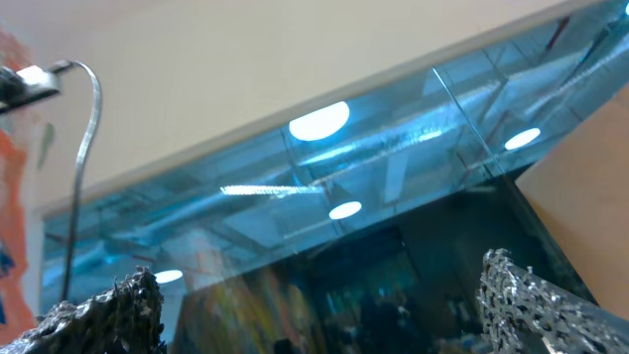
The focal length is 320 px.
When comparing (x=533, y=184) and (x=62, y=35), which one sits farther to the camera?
(x=62, y=35)

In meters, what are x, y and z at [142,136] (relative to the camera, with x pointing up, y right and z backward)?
(0.162, -0.685, -1.271)

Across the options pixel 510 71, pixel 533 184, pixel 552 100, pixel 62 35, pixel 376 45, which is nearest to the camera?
pixel 533 184

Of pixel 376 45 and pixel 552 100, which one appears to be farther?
pixel 552 100

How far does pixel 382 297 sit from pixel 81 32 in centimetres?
283.8

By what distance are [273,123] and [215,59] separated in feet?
1.249

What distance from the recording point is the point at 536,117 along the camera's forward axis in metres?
2.613

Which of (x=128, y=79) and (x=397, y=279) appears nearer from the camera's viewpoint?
(x=128, y=79)

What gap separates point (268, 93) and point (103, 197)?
31.71 inches

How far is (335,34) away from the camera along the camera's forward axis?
1229 millimetres

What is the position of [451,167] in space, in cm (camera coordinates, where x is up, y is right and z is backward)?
(8.5, 118.1, -276.6)

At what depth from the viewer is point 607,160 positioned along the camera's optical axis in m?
0.606

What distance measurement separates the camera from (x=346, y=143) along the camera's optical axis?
244.2cm

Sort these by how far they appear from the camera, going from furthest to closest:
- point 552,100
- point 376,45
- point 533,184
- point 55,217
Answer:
point 552,100
point 55,217
point 376,45
point 533,184

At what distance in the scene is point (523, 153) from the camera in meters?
2.827

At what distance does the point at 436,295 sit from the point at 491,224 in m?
0.814

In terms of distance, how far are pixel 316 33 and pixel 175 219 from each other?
6.362 ft

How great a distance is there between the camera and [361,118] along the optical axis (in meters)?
2.254

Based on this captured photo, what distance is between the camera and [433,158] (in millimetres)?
2678

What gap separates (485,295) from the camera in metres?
0.087

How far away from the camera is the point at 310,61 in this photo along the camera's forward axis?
3.987ft

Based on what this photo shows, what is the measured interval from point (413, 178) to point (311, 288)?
137.6 centimetres

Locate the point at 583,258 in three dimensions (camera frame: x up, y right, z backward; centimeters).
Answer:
(-19.6, 64.9, -77.2)
